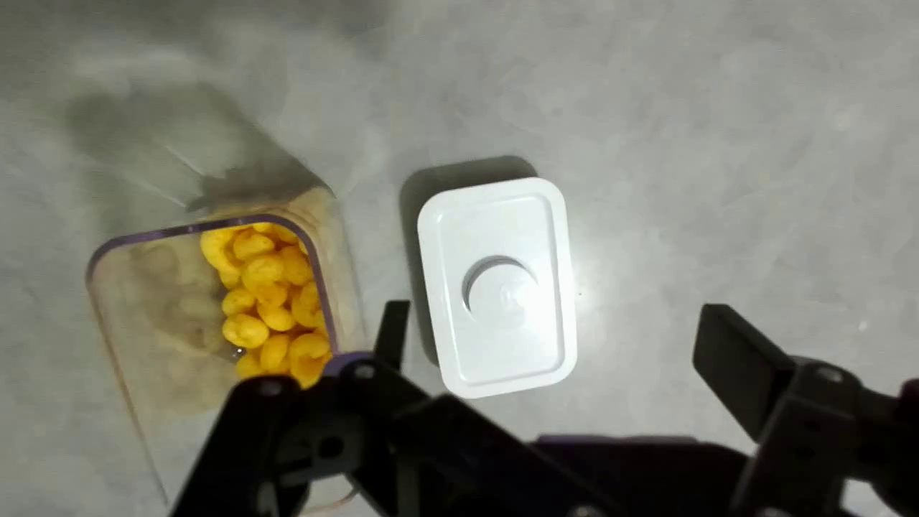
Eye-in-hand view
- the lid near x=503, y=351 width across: 11.0 cm
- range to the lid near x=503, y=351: 42.7 cm
